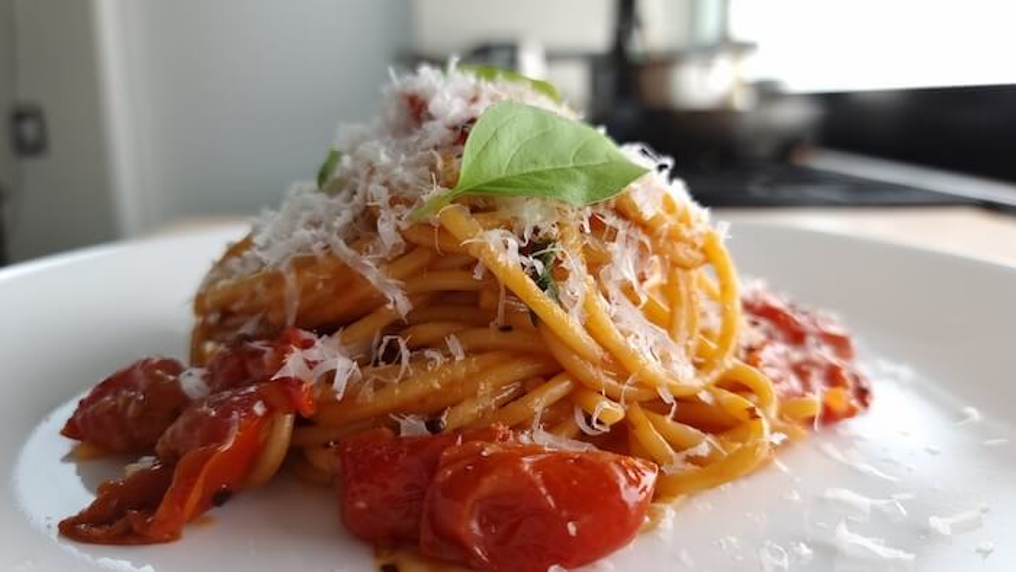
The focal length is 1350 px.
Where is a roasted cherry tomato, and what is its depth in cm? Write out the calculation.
Pixel: (190, 466)
Endpoints: (89, 542), (301, 382)
Span in pixels = √((301 − 89)² + (542 − 382)²) = 266 px
Real span ≈ 4.3 cm
Distance = focal length × real span / span in pixels = 1350 × 4.3 / 266 = 21.8 cm
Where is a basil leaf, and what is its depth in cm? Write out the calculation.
Pixel: (537, 160)
Endpoints: (462, 160), (645, 169)
Span in pixels = √((645 − 462)² + (169 − 160)²) = 183 px
Real span ≈ 3.1 cm
Distance = focal length × real span / span in pixels = 1350 × 3.1 / 183 = 22.9 cm
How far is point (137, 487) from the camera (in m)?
0.22
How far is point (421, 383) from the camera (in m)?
0.23
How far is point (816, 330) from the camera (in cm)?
28.1
